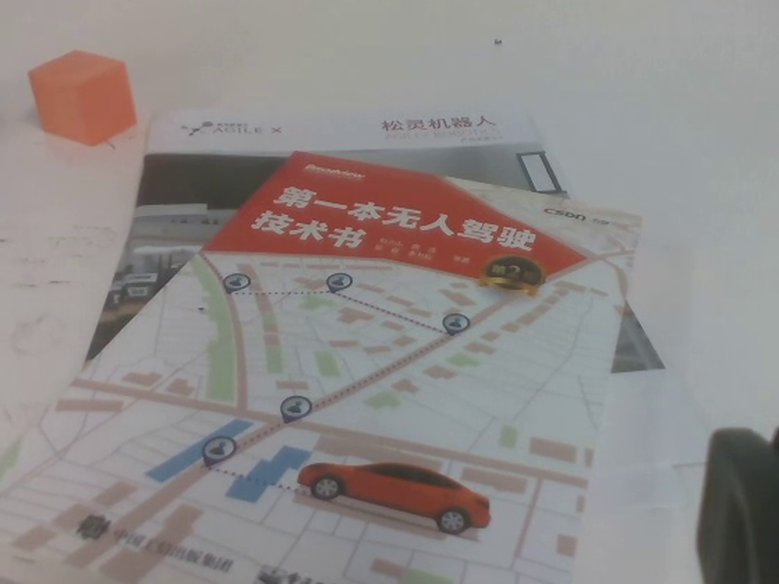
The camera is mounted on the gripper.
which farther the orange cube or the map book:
the orange cube
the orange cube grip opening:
5.1 cm
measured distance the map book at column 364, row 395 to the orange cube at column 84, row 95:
26.2 cm
